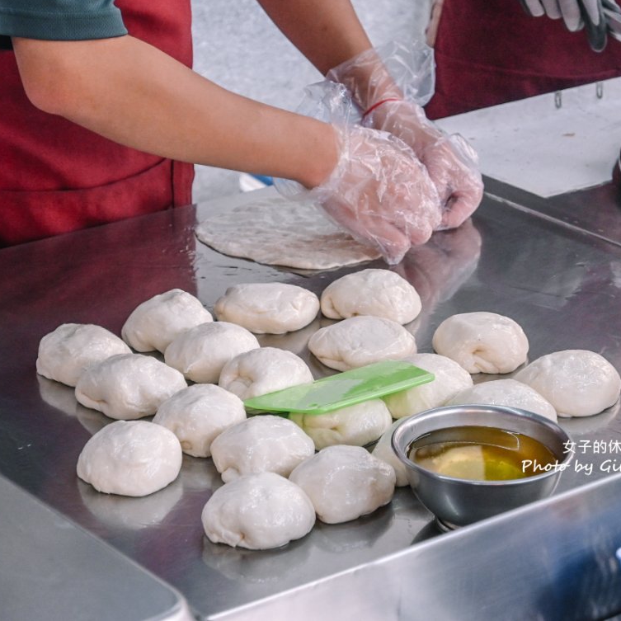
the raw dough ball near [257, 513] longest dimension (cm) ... 7.1
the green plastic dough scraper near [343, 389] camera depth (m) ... 1.175
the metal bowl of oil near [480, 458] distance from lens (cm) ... 108.9
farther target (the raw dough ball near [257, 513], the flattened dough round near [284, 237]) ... flattened dough round
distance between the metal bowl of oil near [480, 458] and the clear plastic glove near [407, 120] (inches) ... 19.8
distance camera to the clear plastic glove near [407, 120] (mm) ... 1523
